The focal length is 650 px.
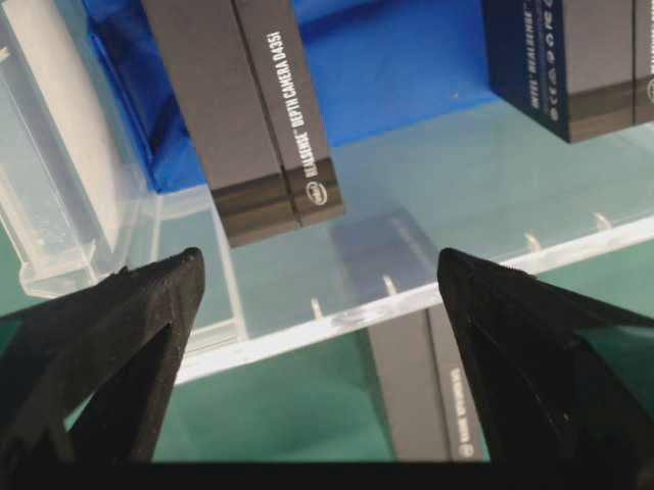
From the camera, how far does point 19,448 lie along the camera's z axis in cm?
8.7

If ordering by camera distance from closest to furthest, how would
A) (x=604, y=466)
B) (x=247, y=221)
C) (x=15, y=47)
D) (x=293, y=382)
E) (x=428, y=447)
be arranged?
1. (x=604, y=466)
2. (x=15, y=47)
3. (x=247, y=221)
4. (x=428, y=447)
5. (x=293, y=382)

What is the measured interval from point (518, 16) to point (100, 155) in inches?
7.80

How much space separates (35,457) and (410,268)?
195 mm

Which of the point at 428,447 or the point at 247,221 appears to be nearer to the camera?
the point at 247,221

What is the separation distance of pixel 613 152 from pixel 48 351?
291mm

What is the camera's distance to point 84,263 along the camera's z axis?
22.4 cm

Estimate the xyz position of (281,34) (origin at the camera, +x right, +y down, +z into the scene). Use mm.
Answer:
(-13, -77, 244)

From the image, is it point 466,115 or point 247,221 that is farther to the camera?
point 466,115

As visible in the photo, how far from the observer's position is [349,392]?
480 millimetres

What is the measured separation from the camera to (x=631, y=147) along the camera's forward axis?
314 mm

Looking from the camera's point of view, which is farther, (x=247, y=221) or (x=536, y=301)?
(x=247, y=221)

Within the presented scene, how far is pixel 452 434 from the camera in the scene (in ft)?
1.295

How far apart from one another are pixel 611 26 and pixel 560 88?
3.1cm

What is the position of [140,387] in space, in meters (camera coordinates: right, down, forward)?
(-0.036, 0.030, 0.134)

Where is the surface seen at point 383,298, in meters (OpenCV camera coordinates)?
(0.026, 0.022, 0.251)

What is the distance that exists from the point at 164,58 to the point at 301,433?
330 millimetres

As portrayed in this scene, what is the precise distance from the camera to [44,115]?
22.0 centimetres

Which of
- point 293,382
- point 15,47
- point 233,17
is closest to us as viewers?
point 15,47

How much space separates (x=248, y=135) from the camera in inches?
10.20

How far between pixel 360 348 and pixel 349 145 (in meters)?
0.163

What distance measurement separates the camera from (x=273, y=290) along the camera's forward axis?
10.70 inches

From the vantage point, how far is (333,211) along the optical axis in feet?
0.925
